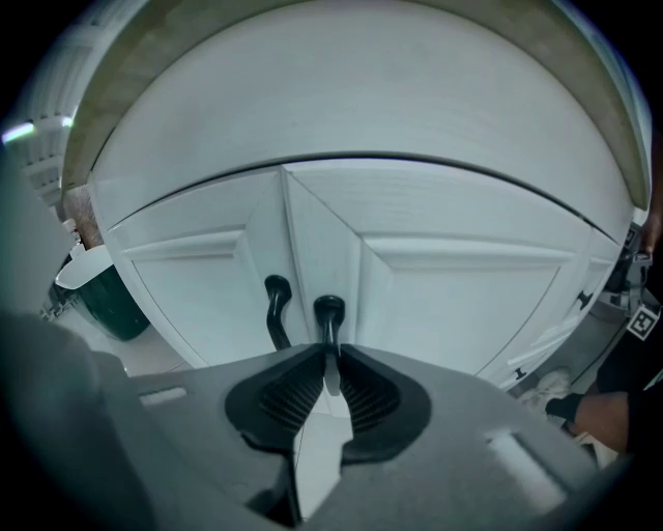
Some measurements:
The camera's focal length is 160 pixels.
In this picture, how far from the camera is the spot at (310, 361)? Tell me briefly.
I'd say 8.6 centimetres.
Quick one: depth of the spot at (219, 291)? Tell me briefly.
Roughly 11.2 centimetres from the viewpoint.
At what distance from the camera does the spot at (305, 222) appear? Tell me briefly.
It's roughly 8.4 centimetres from the lens.
Estimate, in the real 3D scene, the distance from the spot at (379, 187) to the spot at (310, 361). Tell me briefly.
Estimated: 10.4 centimetres.
